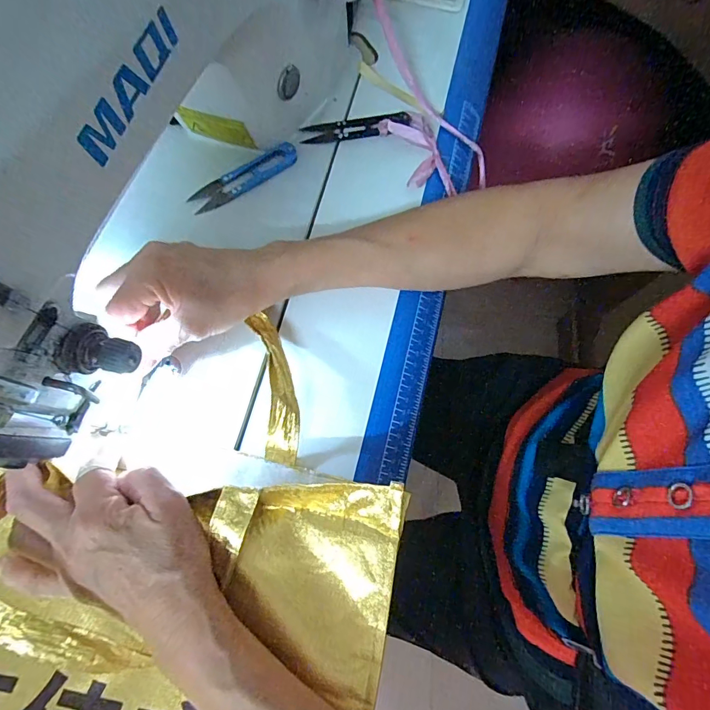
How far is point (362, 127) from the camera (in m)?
0.37
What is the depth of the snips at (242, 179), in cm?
35.8
